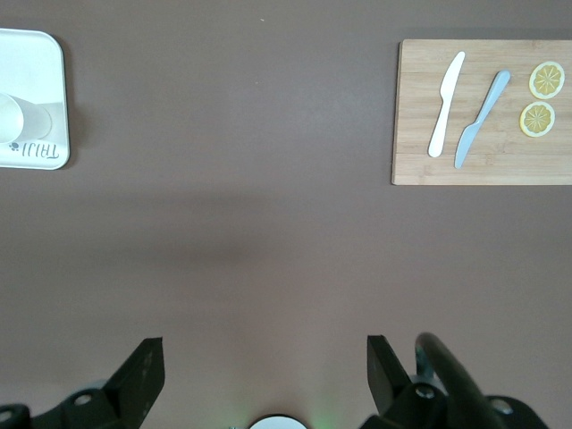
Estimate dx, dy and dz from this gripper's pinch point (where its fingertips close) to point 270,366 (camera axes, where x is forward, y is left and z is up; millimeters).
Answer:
(521, 24, -240)

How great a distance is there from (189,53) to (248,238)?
0.329 m

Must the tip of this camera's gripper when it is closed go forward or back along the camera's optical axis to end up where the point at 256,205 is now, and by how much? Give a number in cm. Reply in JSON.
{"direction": "forward", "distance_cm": 45.7}

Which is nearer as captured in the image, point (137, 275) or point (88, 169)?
point (88, 169)

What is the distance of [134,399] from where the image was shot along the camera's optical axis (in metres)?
0.120

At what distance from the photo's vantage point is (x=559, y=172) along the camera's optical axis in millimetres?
612

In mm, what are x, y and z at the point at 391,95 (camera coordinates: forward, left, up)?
(588, -176, 206)

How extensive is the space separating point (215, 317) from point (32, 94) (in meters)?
0.500

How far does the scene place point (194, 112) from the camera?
0.588m

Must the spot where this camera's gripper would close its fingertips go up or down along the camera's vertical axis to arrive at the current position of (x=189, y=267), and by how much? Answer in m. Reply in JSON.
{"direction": "down", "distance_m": 0.036}

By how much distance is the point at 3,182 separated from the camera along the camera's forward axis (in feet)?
1.983

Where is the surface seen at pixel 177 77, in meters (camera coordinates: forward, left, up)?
(0.576, 0.185, 0.232)

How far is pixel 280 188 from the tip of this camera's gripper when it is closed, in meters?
0.465

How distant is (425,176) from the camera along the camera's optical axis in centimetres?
60.4

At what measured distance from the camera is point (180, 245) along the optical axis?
0.633 metres

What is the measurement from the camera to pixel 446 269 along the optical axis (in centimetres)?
65.1

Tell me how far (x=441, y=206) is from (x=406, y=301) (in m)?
0.192

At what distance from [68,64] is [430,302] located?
76.9cm

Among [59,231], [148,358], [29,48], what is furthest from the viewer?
[59,231]

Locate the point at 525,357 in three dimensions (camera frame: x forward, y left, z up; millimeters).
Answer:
(692, -481, -285)

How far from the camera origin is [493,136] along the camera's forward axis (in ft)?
1.947

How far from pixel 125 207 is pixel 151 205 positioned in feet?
0.155

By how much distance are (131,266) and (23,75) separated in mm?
365

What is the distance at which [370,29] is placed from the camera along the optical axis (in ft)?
1.860

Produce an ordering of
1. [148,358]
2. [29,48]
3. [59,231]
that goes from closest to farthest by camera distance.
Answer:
[148,358]
[29,48]
[59,231]

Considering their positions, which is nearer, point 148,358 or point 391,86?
point 148,358

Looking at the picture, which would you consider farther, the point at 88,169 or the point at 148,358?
the point at 88,169
